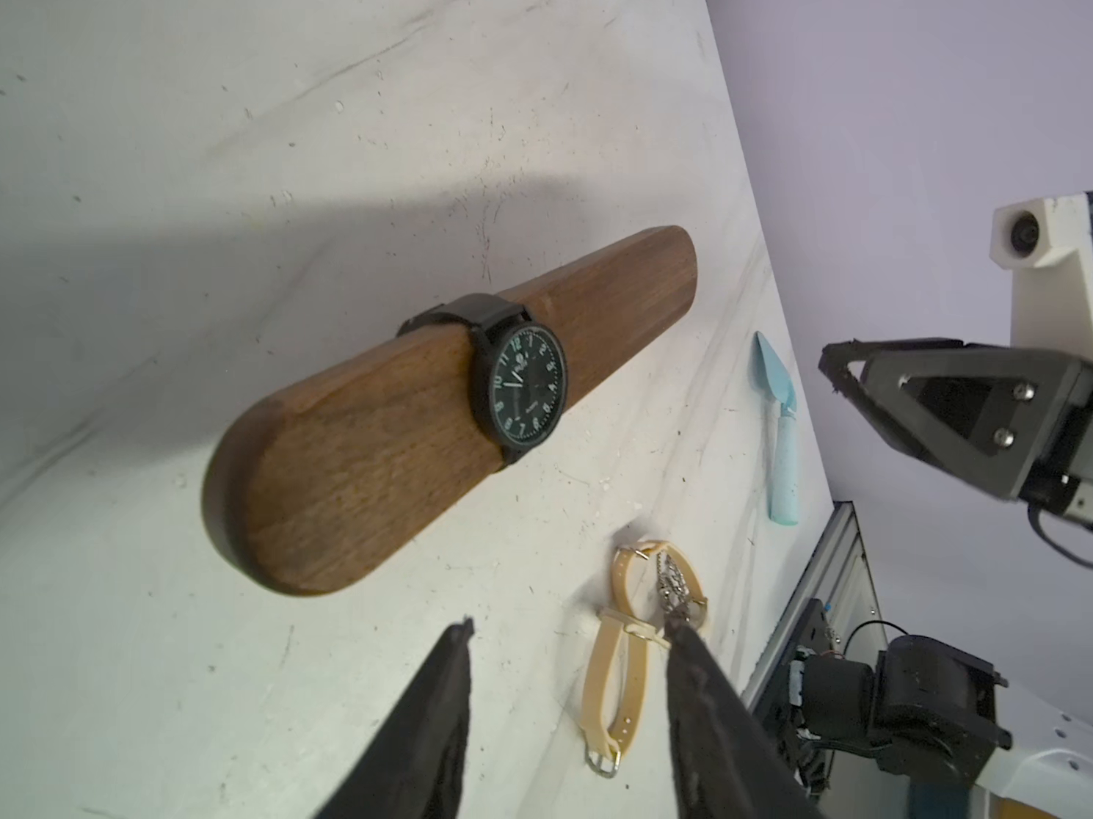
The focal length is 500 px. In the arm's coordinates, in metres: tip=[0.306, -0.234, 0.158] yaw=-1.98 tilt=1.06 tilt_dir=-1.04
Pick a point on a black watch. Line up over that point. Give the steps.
Black watch: pixel (521, 365)
Where the gripper would land: (306, 601)
Error right in the picture ≈ 0.023 m
Error up in the picture ≈ 0.072 m
Picture right, in the arm's axes = (cos(yaw), sin(yaw)) = (cos(-1.98), sin(-1.98)) = (-0.398, -0.917)
Picture up, in the arm's axes = (-sin(yaw), cos(yaw)) = (0.917, -0.398)
Move = error right * picture right + error up * picture up = 0.023 * (-0.398, -0.917) + 0.072 * (0.917, -0.398) = (0.057, -0.050) m
Goal = tip + move = (0.306, -0.234) + (0.057, -0.050) = (0.363, -0.284) m
Length of the move = sqrt(0.057^2 + (-0.050)^2) = 0.076 m
Lined up to begin with (within 0.02 m)? 0.076 >= 0.02, so no
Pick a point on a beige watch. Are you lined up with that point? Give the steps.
Beige watch: pixel (677, 585)
Where the gripper would land: (306, 601)
Error right in the picture ≈ 0.242 m
Error up in the picture ≈ -0.006 m, ignoring height (the point only appears above the landing spot because of the viewpoint)
Picture right, in the arm's axes = (cos(yaw), sin(yaw)) = (cos(-1.98), sin(-1.98)) = (-0.398, -0.917)
Picture up, in the arm's axes = (-sin(yaw), cos(yaw)) = (0.917, -0.398)
Move = error right * picture right + error up * picture up = 0.242 * (-0.398, -0.917) + (-0.006) * (0.917, -0.398) = (-0.102, -0.220) m
Goal = tip + move = (0.306, -0.234) + (-0.102, -0.220) = (0.204, -0.454) m
Length of the move = sqrt((-0.102)^2 + (-0.220)^2) = 0.242 m
Lined up (within 0.02 m)? 0.242 >= 0.02, so no
